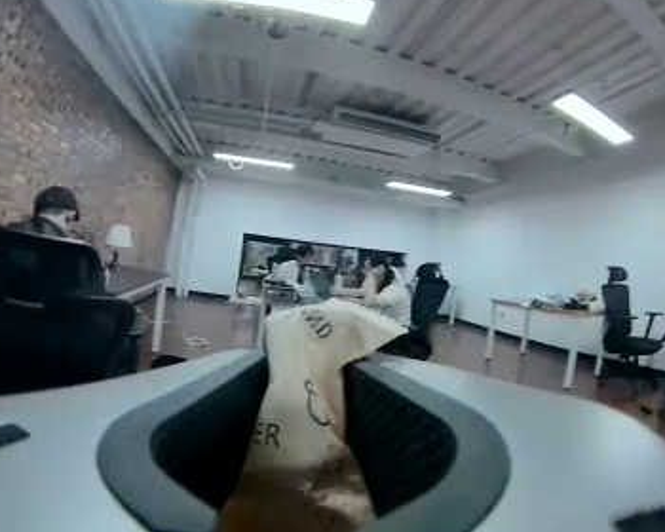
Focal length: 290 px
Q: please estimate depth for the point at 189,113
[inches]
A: 118.3 in
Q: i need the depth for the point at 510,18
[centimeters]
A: 147.1 cm
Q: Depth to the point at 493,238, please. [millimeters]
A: 4678 mm
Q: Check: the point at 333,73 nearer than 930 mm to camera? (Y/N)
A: N
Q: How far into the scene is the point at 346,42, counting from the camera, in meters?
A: 1.947 m
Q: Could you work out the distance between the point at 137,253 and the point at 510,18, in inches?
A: 183.2 in
